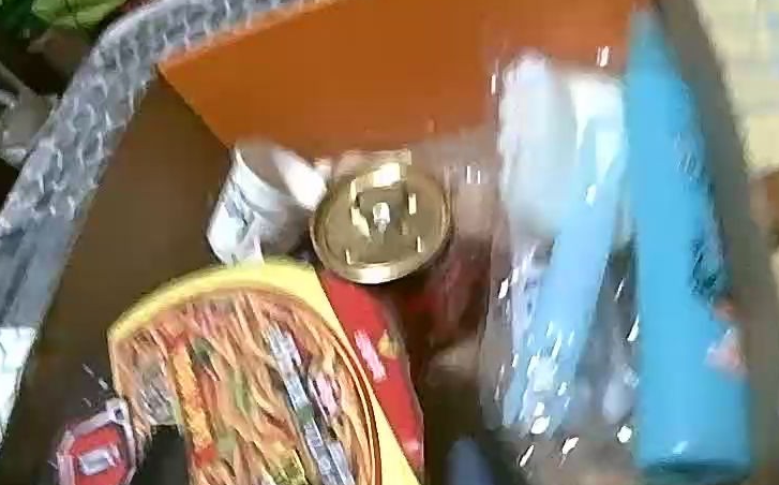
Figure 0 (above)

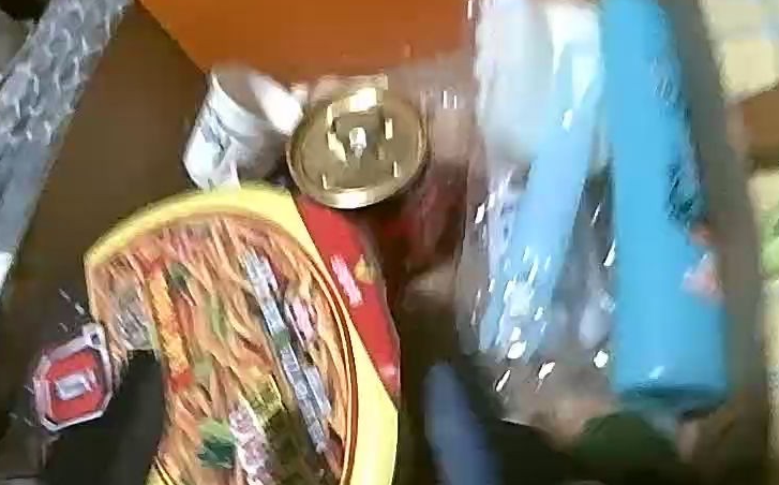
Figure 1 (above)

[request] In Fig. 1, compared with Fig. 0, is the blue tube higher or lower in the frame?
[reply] Higher.
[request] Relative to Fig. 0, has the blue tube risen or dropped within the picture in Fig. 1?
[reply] Risen.
